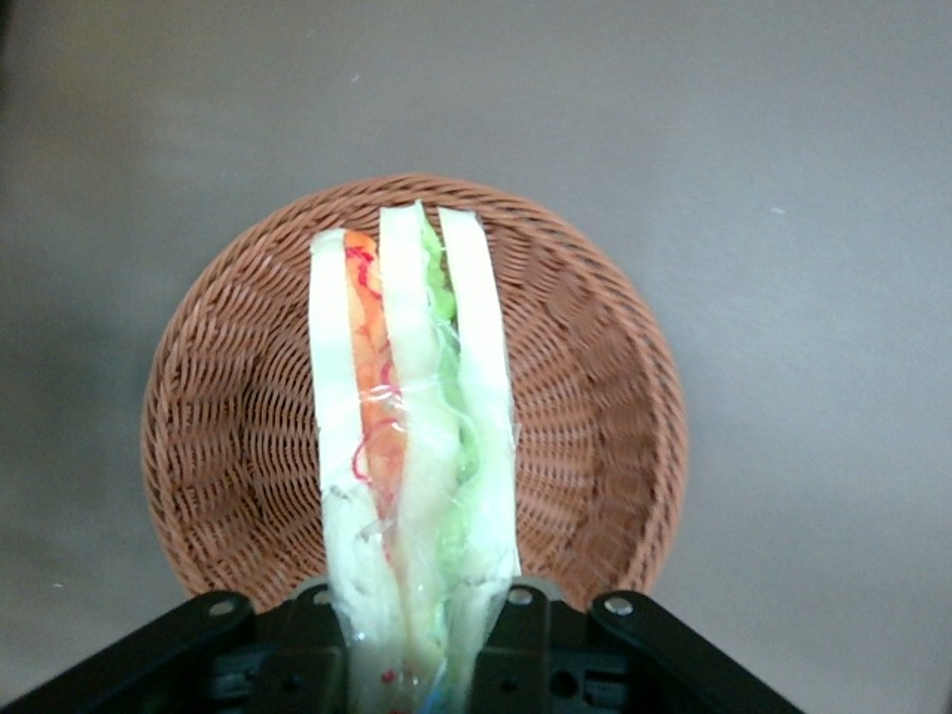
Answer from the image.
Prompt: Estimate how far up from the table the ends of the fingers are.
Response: 197 mm

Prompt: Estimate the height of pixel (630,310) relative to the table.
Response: 58 mm

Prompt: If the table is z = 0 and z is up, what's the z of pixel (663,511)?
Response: 58 mm

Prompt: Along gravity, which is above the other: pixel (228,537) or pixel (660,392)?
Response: Pixel (660,392)

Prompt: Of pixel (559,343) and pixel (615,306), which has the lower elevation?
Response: Pixel (559,343)

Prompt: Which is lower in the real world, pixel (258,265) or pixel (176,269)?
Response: Pixel (176,269)

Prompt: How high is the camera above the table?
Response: 355 mm

